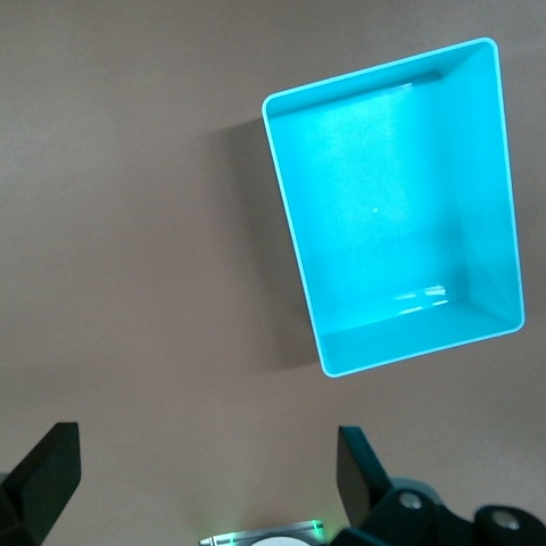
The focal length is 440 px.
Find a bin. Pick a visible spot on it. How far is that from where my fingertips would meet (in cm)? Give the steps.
Where the fingertips would meet: pixel (212, 435), depth ≈ 16.4 cm
Bin: pixel (421, 341), depth ≈ 52.9 cm
Forward = object depth - fingertip depth = 52.9 - 16.4 = 36.5 cm
Right of the fingertips ≈ 22.8 cm
Down from the fingertips ≈ 2.1 cm
Total distance = sqrt(forward^2 + right^2 + down^2) = sqrt(36.5^2 + 22.8^2 + 2.1^2) = 43.1 cm
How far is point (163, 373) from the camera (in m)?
0.617
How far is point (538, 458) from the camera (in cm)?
66.7
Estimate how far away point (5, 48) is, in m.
0.514
